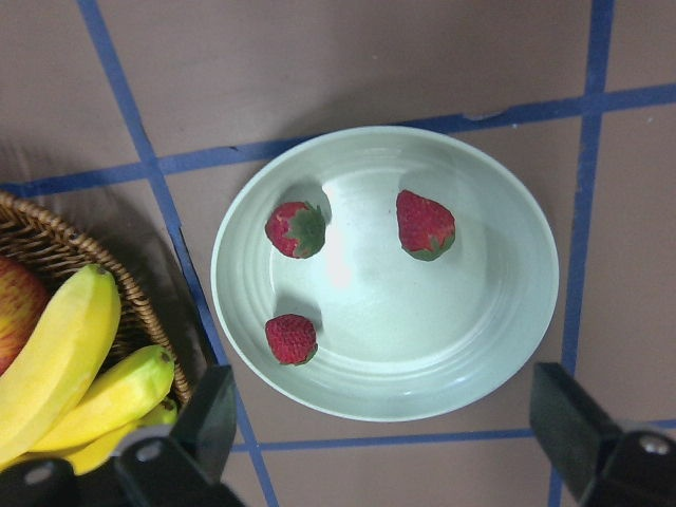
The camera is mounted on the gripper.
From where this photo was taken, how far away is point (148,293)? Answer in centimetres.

32.1

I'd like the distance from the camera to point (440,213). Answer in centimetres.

25.2

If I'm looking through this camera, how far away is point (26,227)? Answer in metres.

0.288

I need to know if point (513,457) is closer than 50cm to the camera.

yes

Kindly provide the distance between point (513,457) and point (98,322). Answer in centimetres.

30.9

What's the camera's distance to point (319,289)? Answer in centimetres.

30.5

